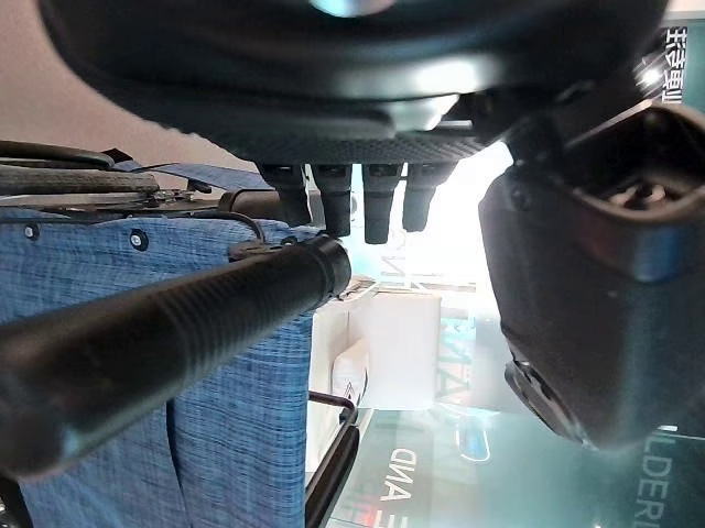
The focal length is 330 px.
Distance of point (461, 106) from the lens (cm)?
6.3 cm from the camera.
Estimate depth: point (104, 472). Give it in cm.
Roughly 27.5 cm.
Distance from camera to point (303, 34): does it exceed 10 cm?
nope
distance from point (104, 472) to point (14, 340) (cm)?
Around 32.1 cm, point to point.
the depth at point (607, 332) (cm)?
Looks like 6.7 cm.
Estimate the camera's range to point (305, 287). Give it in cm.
Its depth is about 8.6 cm.
